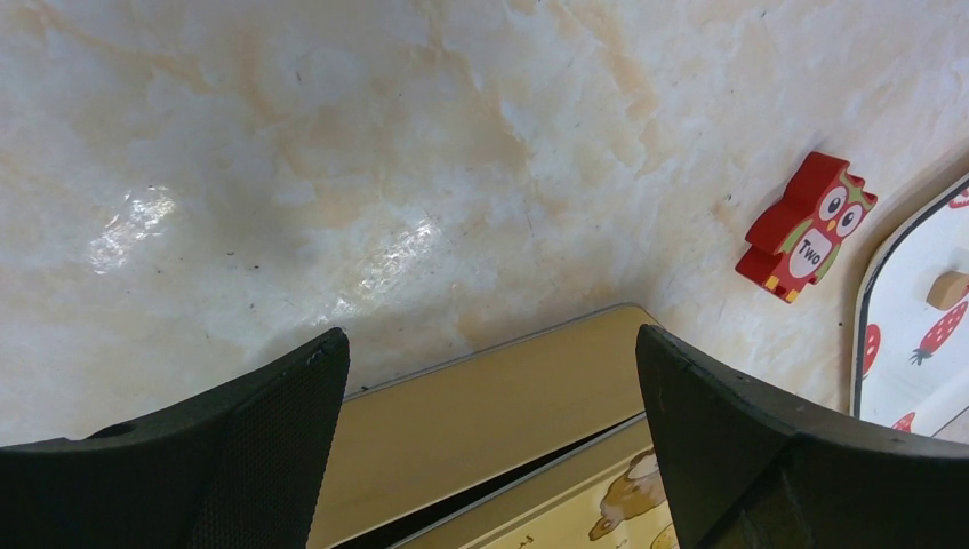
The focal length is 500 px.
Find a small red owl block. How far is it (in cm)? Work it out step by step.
Position in the image: (799, 231)
Edge pixels: (761, 286), (847, 172)
Size in pixels = sqrt((847 - 761)^2 + (286 - 172)^2) = 143 px
Physical size: about 6.6 cm
Distance from the camera = focal length * physical size / size in pixels = 500 * 6.6 / 143 = 23.1 cm
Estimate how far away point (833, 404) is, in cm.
40.4
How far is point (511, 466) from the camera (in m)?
0.16
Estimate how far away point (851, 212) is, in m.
0.25
